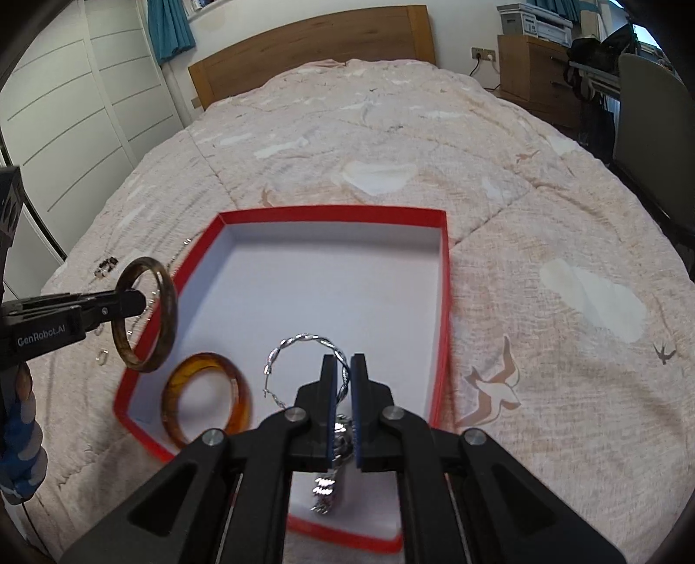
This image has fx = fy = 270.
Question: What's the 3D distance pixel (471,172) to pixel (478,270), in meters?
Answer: 0.159 meters

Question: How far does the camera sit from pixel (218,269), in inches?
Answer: 9.1 inches

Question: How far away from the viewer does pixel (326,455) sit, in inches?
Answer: 2.7 inches

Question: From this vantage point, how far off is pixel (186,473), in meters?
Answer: 0.052 meters

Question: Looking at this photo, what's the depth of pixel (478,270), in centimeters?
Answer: 17.9 centimeters

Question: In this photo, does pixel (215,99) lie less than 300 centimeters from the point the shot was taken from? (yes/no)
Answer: yes

